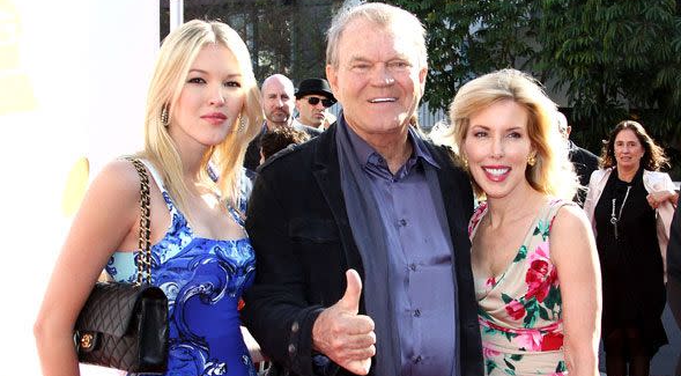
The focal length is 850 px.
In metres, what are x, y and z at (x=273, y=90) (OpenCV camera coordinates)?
(-0.51, -0.74, 6.47)

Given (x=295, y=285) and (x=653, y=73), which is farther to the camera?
(x=653, y=73)

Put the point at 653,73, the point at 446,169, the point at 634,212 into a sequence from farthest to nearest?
the point at 653,73, the point at 634,212, the point at 446,169

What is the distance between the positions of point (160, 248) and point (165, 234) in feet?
0.15

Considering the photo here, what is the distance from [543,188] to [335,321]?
43.2 inches

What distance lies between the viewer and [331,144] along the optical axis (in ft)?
8.74

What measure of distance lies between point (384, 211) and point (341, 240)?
0.65 feet

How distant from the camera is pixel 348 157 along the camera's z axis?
262cm

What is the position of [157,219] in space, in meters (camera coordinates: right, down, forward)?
(-0.52, 0.09, 2.41)

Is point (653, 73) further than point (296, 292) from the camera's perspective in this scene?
Yes

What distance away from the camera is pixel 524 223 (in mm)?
2706

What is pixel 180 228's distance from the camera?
242cm

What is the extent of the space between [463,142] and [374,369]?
0.86m

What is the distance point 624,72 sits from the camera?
18334mm

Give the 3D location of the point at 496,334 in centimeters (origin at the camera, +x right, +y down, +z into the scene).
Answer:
(49, 46, 266)

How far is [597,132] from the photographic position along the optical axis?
18913 mm

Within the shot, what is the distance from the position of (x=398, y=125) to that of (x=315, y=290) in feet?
1.91

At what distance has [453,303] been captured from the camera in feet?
8.32

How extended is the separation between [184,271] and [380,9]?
100cm

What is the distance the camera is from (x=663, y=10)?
16.9 m

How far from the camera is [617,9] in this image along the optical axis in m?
17.1

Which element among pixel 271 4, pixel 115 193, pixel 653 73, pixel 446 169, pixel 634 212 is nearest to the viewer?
pixel 115 193
